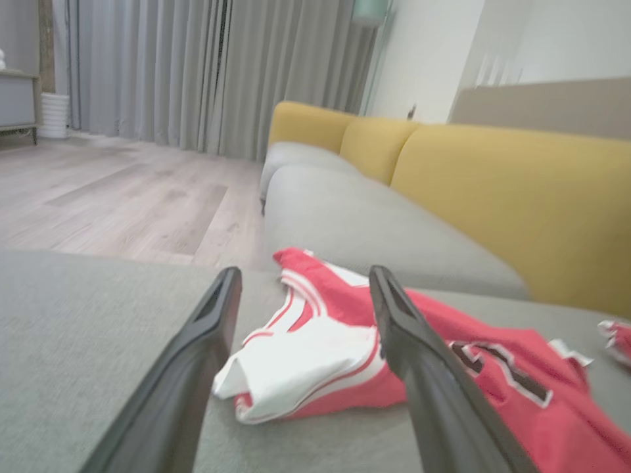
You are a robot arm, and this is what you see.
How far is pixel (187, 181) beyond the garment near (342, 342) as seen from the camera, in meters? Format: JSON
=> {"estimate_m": 1.94}
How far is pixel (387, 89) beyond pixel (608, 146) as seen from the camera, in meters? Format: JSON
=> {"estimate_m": 2.10}
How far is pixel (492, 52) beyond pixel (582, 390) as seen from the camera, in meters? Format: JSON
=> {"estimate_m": 1.49}
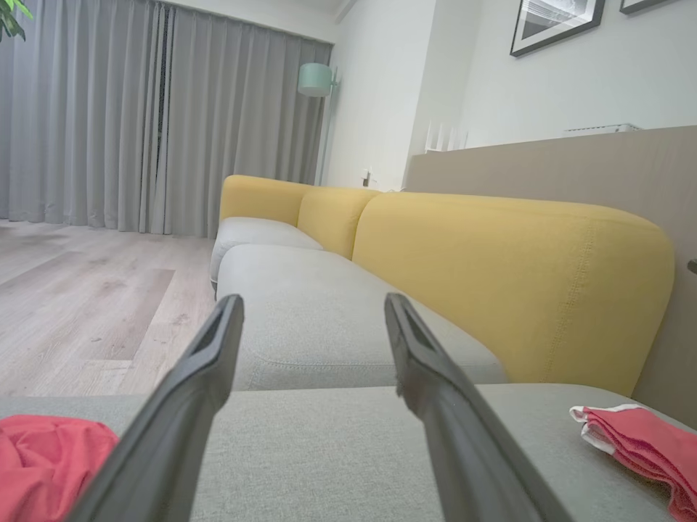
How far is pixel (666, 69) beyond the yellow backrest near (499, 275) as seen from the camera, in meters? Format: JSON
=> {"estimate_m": 0.26}
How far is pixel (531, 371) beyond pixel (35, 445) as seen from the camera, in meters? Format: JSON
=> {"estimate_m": 0.57}
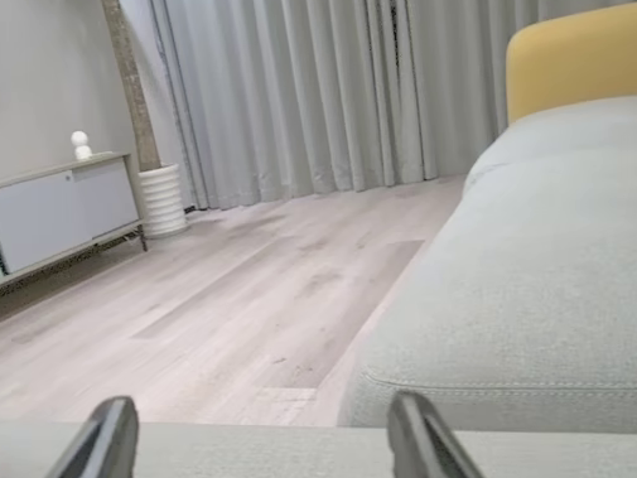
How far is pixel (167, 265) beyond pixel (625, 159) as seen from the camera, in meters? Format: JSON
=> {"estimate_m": 1.50}
